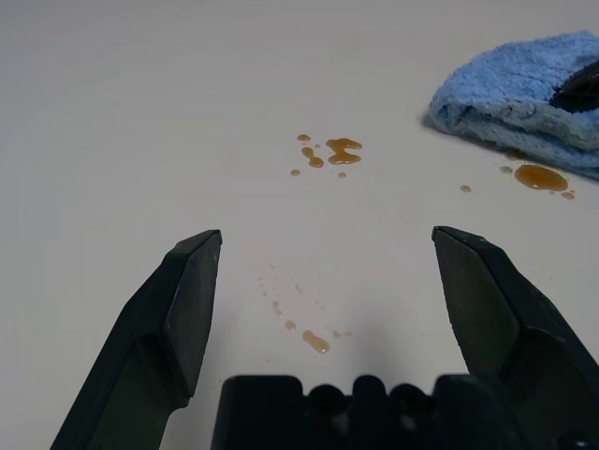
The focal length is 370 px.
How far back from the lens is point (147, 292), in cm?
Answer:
Around 8.8 centimetres
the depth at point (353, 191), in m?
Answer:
Around 0.261 metres
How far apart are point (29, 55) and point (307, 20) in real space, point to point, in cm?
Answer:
Around 35.0 centimetres
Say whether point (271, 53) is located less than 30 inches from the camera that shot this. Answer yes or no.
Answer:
Yes
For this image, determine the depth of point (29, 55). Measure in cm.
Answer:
Around 42.6 centimetres
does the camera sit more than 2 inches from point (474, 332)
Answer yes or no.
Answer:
Yes
